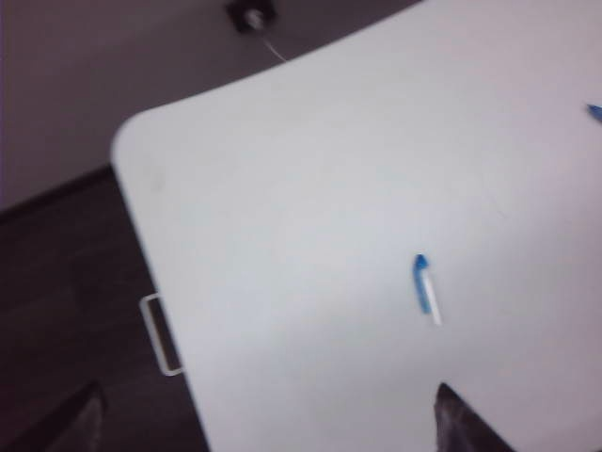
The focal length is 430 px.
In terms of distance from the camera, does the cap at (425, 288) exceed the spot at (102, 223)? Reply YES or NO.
NO
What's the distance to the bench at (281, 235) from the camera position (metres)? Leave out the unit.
0.421
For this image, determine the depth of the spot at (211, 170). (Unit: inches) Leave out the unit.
17.5
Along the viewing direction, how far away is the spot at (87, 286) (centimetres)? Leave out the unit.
125.4
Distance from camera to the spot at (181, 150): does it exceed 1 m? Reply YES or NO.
NO
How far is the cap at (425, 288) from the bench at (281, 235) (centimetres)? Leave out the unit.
14.5
